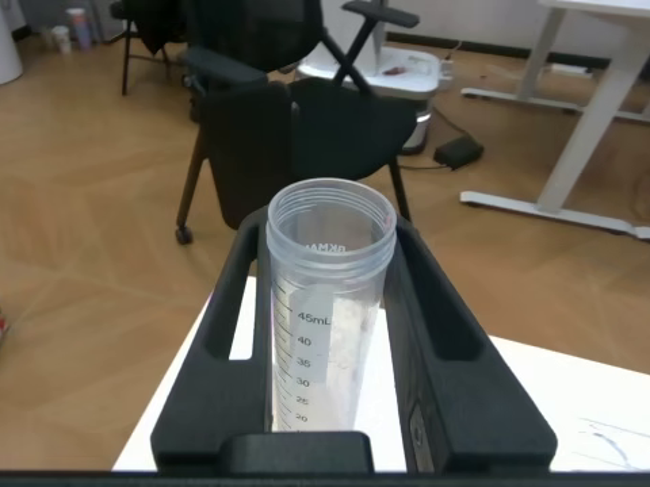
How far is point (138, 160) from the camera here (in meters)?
1.722

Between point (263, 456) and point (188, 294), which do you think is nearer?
point (263, 456)

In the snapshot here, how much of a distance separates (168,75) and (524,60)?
7.125 ft

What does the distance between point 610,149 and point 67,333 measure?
89.68 inches

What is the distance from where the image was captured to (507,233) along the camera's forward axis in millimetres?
1573

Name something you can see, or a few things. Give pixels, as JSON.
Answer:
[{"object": "clear graduated tube", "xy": [322, 338]}]

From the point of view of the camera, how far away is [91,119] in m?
1.928

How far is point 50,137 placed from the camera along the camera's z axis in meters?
1.802

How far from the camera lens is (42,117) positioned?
1919 mm

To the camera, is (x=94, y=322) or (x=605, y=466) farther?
(x=94, y=322)

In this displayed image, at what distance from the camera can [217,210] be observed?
1541 millimetres

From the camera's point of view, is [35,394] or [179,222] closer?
[35,394]

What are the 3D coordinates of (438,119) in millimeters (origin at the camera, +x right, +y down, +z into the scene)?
(534, -592, 2137)

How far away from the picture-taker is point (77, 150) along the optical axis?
1.740 metres

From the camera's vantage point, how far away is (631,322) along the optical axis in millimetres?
1329

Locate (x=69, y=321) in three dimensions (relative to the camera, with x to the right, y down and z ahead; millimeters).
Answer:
(-705, 215, 1146)

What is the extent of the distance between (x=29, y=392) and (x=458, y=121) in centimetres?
201.1

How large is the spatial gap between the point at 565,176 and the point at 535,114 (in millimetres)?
884
